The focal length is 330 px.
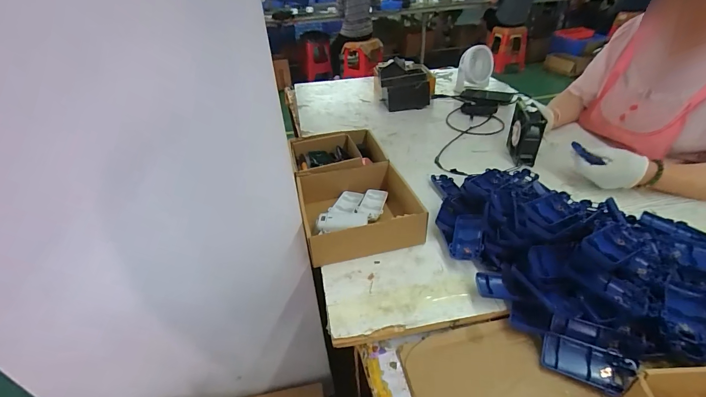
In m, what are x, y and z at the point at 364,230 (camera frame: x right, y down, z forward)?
(0.019, 0.053, 0.548)

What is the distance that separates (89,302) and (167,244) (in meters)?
0.159

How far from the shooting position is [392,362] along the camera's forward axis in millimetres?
448

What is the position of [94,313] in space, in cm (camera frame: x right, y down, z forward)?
(-42.9, 19.1, 55.4)

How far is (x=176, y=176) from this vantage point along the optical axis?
484 millimetres

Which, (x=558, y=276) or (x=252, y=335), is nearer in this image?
(x=558, y=276)

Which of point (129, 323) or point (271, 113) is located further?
point (129, 323)

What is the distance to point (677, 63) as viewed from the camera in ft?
2.447

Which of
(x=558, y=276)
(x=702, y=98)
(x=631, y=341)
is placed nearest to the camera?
(x=631, y=341)

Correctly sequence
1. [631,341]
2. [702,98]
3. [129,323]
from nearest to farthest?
[631,341], [129,323], [702,98]

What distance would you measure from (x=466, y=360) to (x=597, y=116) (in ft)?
2.564

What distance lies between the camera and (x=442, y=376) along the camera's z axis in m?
0.428

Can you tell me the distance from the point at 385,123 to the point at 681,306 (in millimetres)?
771

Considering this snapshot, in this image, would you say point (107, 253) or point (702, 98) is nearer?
point (107, 253)

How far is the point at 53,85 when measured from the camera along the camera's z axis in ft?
1.308

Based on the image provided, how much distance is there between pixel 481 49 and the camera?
3.715ft

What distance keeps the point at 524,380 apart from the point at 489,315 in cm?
8.7

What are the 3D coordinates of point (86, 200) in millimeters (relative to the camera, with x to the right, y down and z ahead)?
(-388, 3, 487)

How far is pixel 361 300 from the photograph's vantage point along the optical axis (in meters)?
0.503

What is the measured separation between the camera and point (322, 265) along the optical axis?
0.560m

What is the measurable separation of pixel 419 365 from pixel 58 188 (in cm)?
55.5

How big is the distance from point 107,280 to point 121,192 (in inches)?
6.32

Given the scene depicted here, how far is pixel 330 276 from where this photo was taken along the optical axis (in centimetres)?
54.4
